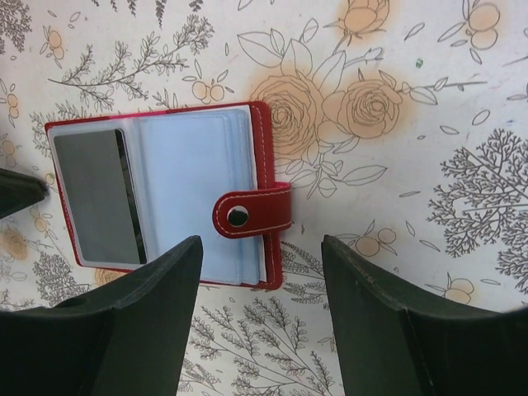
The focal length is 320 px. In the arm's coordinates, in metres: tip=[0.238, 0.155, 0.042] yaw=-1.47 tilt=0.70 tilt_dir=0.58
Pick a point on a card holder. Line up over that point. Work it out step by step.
Card holder: pixel (200, 162)
Where the gripper would land: (265, 240)
Offset right in the image ≈ -0.044 m
Offset up in the image ≈ 0.033 m
Image right, in the arm's axes = (cos(yaw), sin(yaw)) = (cos(-1.47), sin(-1.47)) = (0.101, -0.995)
Image up, in the arm's axes = (-sin(yaw), cos(yaw)) = (0.995, 0.101)
Move = offset right × image right + offset up × image up = -0.044 × (0.101, -0.995) + 0.033 × (0.995, 0.101) = (0.028, 0.047) m
Goal = tip + move = (0.238, 0.155) + (0.028, 0.047) = (0.266, 0.202) m
Length of the move = √(0.028² + 0.047²) = 0.055 m
Lined up to begin with (within 0.02 m)? 0.055 ≥ 0.02, so no
